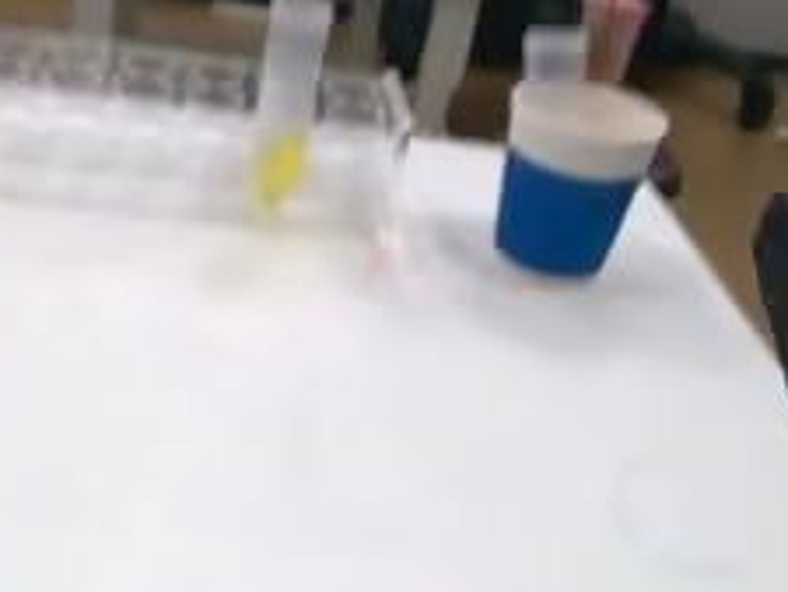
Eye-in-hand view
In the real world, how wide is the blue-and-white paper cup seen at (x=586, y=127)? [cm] To fit around the blue-and-white paper cup seen at (x=586, y=127), the fingers should spread 6.3 cm.
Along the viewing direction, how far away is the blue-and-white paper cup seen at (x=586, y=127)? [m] The range from the camera to the blue-and-white paper cup seen at (x=586, y=127) is 0.561 m.
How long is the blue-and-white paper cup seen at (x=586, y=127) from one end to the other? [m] Measured end to end, the blue-and-white paper cup seen at (x=586, y=127) is approximately 0.103 m.
